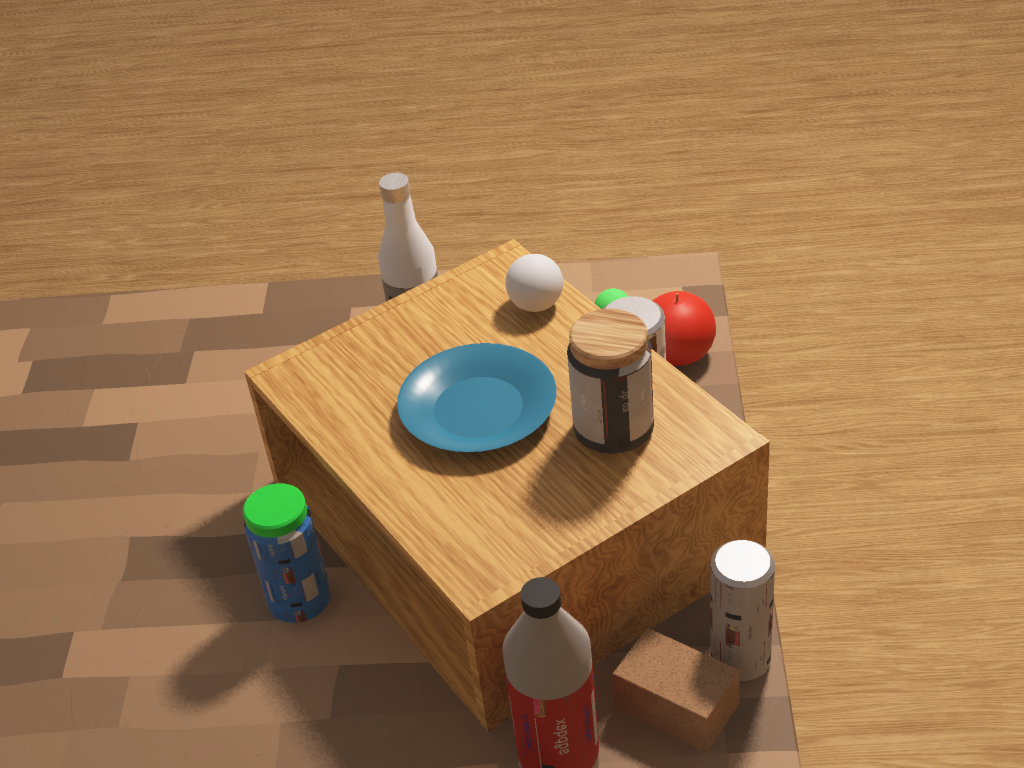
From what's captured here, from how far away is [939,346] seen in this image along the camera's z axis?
2682 mm

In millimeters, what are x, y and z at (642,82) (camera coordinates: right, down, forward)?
(293, -677, 3417)

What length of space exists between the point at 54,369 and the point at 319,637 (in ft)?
1.758

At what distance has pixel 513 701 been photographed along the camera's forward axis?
3.983 ft

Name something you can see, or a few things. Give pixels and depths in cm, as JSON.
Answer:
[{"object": "bottle", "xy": [551, 683], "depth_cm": 117.1}, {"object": "jar", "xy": [611, 380], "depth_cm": 128.2}]

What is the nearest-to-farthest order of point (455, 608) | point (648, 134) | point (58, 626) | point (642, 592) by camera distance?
1. point (455, 608)
2. point (642, 592)
3. point (58, 626)
4. point (648, 134)

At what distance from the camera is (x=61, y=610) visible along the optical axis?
4.822 feet

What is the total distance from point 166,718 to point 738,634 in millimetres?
514

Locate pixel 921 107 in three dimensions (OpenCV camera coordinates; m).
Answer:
(0.873, -0.589, 3.246)

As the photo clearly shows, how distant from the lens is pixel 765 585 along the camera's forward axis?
1.256m

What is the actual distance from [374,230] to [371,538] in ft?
5.483

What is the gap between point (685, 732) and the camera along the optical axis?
1.287 meters

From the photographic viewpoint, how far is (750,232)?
9.756 ft

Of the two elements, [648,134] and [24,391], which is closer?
[24,391]

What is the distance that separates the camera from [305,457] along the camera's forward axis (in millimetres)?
1567

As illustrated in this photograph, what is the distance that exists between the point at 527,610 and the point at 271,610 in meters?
0.370

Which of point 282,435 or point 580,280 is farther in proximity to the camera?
point 580,280

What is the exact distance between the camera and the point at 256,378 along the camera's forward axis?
146.6 cm
